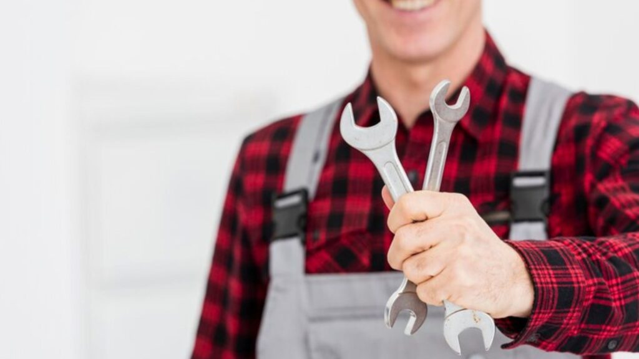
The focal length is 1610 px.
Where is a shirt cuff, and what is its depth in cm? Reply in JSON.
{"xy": [548, 296], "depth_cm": 141.9}
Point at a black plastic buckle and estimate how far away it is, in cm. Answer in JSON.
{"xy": [290, 214], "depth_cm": 182.8}
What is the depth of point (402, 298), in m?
1.381
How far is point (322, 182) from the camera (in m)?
1.849
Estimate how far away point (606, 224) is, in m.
1.607
